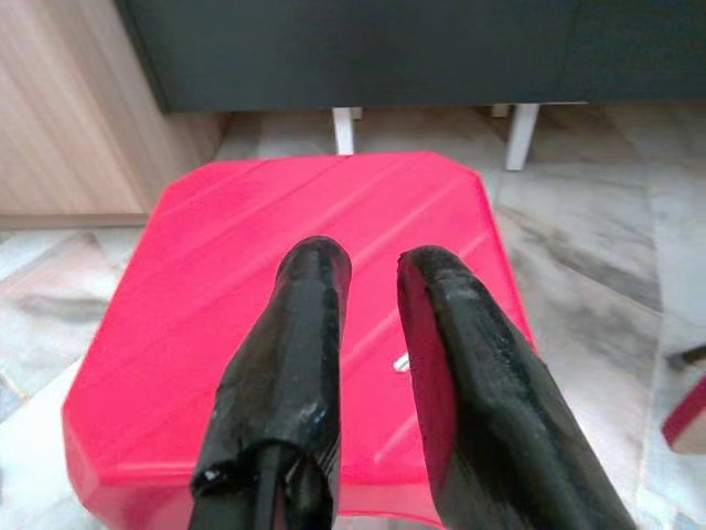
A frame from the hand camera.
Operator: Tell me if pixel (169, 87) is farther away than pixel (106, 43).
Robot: Yes
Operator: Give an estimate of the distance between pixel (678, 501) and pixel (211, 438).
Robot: Best guess: 71.4 cm.
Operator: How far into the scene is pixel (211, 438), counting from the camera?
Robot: Estimated at 6.1 cm.
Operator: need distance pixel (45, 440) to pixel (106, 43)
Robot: It comes to 63.3 cm.
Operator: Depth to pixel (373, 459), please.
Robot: Roughly 19.8 cm.
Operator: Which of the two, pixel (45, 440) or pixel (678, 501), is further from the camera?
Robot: I think pixel (45, 440).
